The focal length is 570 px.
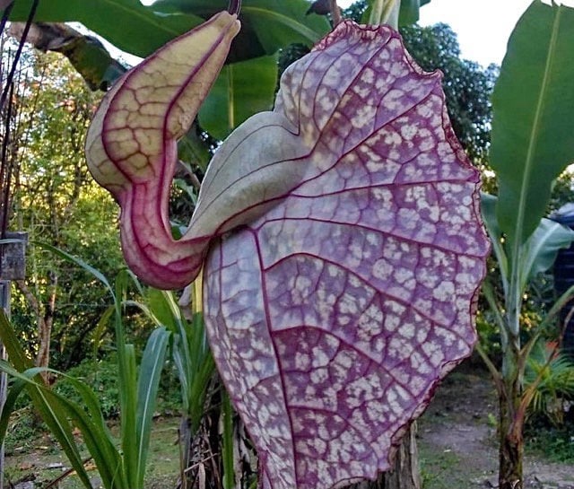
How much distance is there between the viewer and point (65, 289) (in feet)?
12.8

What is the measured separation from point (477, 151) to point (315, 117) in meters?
4.21

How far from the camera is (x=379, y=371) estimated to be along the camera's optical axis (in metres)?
0.23

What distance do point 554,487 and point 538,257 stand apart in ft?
3.64

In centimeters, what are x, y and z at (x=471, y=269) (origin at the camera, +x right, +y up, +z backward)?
(7, -1, -23)

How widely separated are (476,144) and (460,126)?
0.21 m

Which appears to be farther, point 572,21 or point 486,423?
point 486,423

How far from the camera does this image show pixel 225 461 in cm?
95

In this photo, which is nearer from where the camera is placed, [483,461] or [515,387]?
[515,387]

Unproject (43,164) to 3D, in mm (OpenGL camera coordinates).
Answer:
(-1649, 541, -3834)

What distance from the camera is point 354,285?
23cm

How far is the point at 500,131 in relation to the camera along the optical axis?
123 cm

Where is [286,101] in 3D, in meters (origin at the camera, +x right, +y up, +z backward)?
(0.00, 0.07, -0.28)

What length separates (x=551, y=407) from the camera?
10.2 feet

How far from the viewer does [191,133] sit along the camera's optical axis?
48.9 inches

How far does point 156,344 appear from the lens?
3.34 feet

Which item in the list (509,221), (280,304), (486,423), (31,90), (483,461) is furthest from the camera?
(31,90)

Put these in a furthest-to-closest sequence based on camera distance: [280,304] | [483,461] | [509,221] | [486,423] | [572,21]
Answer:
[486,423]
[483,461]
[509,221]
[572,21]
[280,304]

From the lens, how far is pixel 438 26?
4207 millimetres

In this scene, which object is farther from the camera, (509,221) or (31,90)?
(31,90)

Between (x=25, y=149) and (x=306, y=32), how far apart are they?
3350 mm

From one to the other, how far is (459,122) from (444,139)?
13.4ft

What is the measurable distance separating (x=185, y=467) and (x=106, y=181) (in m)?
0.83
